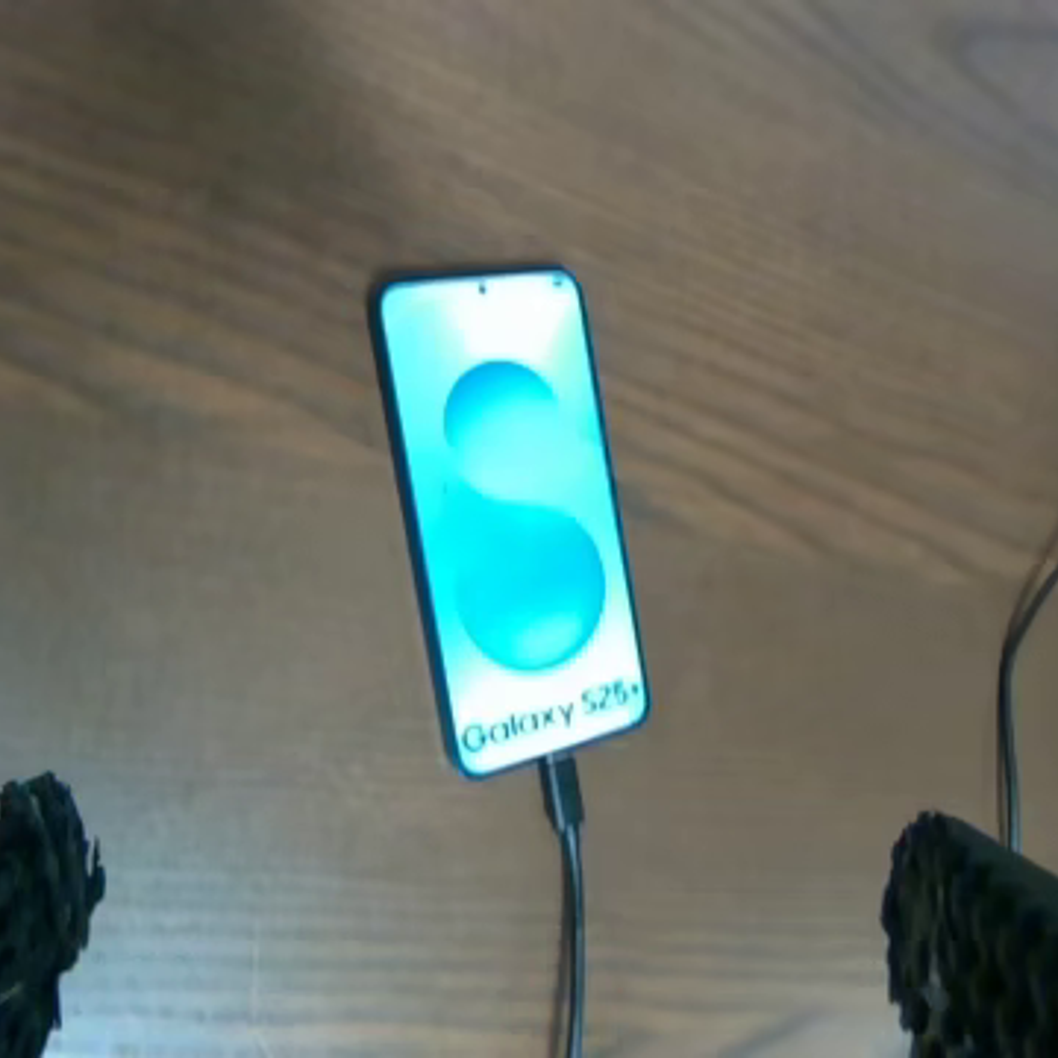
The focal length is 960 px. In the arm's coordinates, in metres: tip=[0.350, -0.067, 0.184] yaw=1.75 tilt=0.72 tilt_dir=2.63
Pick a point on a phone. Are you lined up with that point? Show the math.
Phone: at (477, 333)
Going straight down, the gripper lands at: (150, 696)
Offset right in the picture ≈ 0.093 m
Offset up in the picture ≈ 0.112 m
Picture right, in the arm's axes = (cos(yaw), sin(yaw)) = (cos(1.75), sin(1.75)) = (-0.178, 0.984)
Picture up, in the arm's axes = (-sin(yaw), cos(yaw)) = (-0.984, -0.178)
Move = offset right * picture right + offset up * picture up = 0.093 * (-0.178, 0.984) + 0.112 * (-0.984, -0.178) = (-0.127, 0.072) m
Target = tip + move = (0.350, -0.067) + (-0.127, 0.072) = (0.223, 0.005) m
Length of the move = sqrt((-0.127)^2 + 0.072^2) = 0.146 m
Lined up (within 0.02 m)? 0.146 >= 0.02, so no
